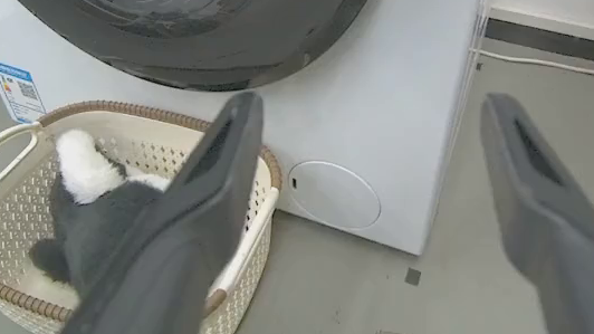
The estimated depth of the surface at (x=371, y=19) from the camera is 44.4 cm.
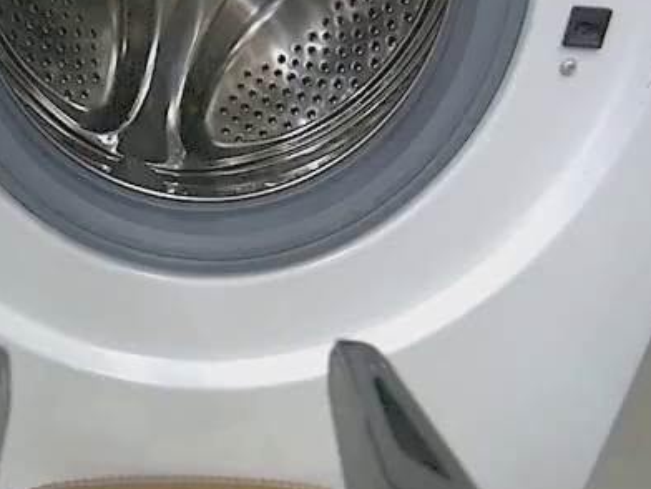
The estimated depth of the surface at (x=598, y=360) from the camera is 56.6 cm.
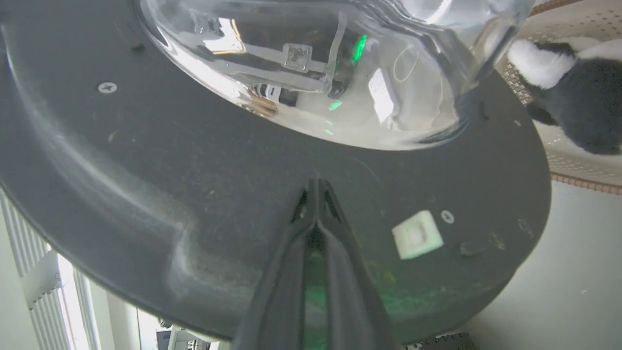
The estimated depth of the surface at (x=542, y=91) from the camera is 32.6 cm.
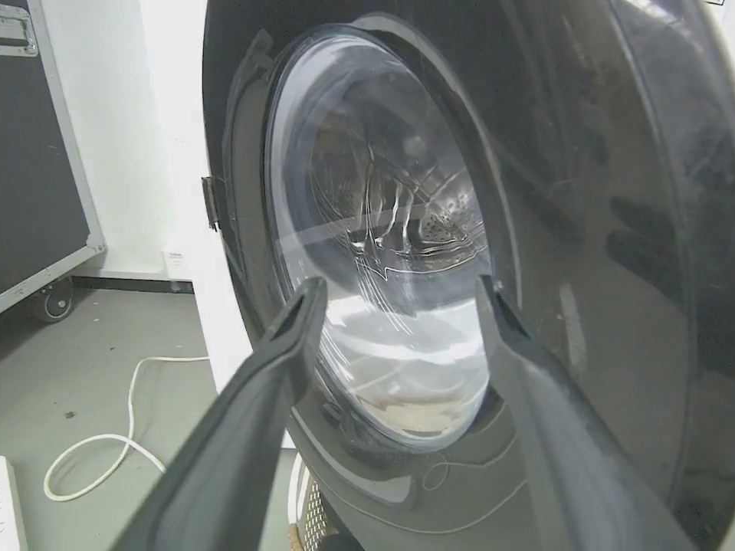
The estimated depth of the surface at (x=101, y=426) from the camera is 76.6 cm.
